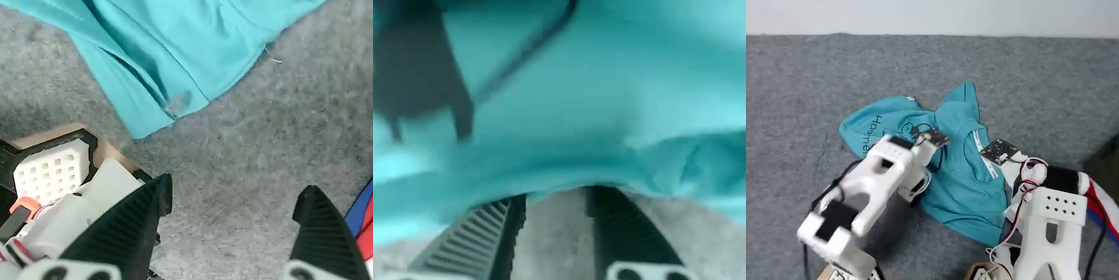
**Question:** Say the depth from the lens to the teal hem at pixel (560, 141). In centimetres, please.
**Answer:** 11.0 centimetres

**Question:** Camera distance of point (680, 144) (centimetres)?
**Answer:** 11.7 centimetres

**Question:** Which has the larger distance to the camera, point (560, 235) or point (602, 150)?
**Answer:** point (560, 235)

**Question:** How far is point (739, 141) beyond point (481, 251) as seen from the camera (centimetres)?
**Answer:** 3.4 centimetres

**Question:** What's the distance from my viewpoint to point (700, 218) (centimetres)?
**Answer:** 14.3 centimetres

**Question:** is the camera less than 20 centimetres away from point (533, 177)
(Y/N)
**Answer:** Y

